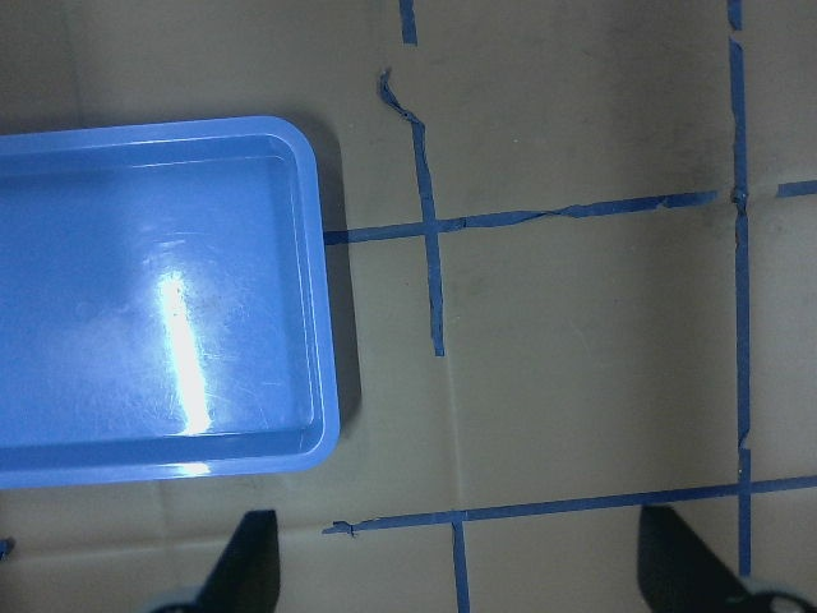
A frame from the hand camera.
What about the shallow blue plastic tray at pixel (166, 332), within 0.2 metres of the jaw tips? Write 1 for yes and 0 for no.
0
